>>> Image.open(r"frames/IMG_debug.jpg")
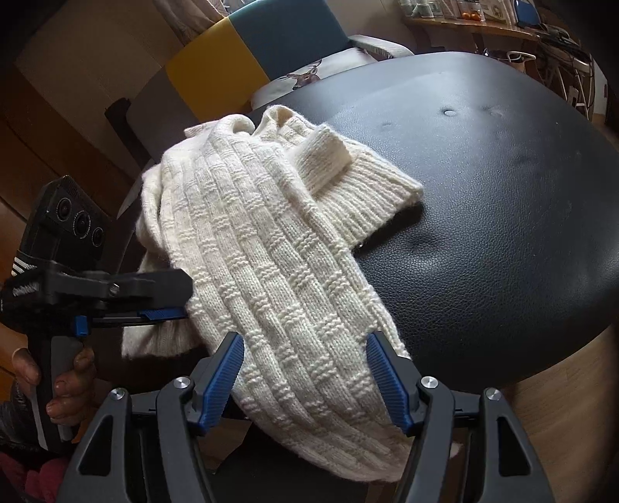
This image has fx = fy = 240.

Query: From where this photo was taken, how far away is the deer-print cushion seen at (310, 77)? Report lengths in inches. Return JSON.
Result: {"answer_in": 24.4}
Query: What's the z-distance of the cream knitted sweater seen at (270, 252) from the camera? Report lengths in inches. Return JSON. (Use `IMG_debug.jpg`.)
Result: {"answer_in": 6.6}
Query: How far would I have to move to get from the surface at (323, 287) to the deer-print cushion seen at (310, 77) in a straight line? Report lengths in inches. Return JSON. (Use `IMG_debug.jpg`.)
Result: {"answer_in": 32.2}
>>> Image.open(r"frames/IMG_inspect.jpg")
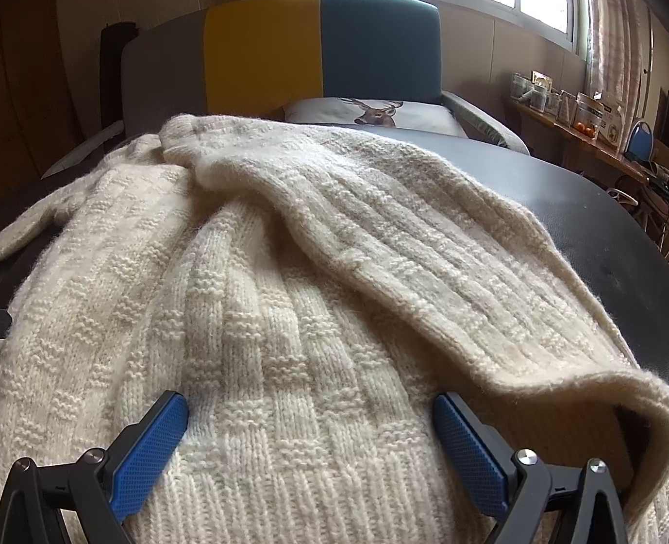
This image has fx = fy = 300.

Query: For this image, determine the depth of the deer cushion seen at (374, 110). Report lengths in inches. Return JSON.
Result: {"answer_in": 27.7}
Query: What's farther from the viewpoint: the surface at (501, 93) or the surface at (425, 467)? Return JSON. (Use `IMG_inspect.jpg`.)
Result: {"answer": "surface at (501, 93)"}
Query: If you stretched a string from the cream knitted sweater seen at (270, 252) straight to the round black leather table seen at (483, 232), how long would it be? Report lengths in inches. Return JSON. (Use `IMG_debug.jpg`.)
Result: {"answer_in": 6.1}
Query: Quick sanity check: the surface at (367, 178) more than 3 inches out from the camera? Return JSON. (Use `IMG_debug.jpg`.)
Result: {"answer": true}
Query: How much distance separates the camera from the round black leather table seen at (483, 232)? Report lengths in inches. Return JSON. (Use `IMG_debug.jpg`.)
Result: {"answer_in": 5.1}
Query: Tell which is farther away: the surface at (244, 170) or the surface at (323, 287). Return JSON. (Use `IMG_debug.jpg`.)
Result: {"answer": "surface at (244, 170)"}
